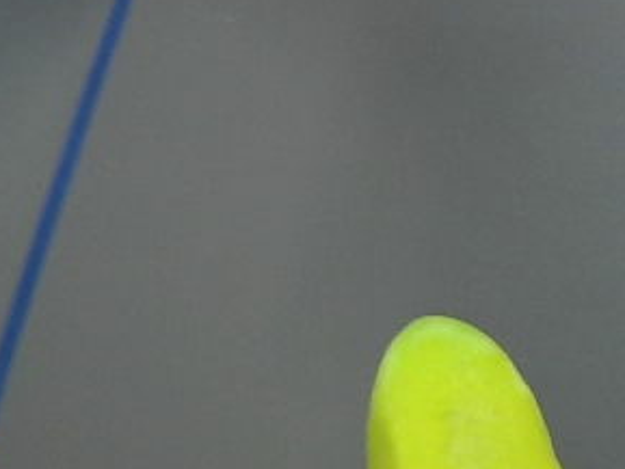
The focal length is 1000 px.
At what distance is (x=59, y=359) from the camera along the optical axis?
1.640 ft

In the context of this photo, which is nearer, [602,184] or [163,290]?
[602,184]

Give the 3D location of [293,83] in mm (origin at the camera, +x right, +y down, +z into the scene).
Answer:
(-9, -77, 528)

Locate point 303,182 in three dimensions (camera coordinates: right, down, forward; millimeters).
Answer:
(-4, -25, 504)

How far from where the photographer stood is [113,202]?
20.79 inches

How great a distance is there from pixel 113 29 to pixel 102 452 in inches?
9.23

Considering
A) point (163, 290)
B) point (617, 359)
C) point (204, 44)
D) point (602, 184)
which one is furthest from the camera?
point (204, 44)

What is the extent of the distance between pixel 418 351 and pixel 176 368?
1.023 ft

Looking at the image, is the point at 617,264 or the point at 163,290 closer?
the point at 617,264

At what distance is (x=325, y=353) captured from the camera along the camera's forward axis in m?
0.47

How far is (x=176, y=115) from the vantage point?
1.769 ft

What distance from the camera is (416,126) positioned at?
19.66 inches

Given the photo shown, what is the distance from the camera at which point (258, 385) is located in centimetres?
46.7

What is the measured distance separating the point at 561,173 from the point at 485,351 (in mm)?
301

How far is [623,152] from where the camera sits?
46.5cm

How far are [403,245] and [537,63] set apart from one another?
115mm

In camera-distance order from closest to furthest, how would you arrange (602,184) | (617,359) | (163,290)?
(617,359), (602,184), (163,290)

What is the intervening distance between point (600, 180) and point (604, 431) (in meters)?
0.12

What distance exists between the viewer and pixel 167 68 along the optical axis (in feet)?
1.81

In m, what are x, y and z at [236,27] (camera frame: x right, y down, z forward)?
(-0.039, -0.109, 0.551)

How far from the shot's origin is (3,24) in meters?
0.59

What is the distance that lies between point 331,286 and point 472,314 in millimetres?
70
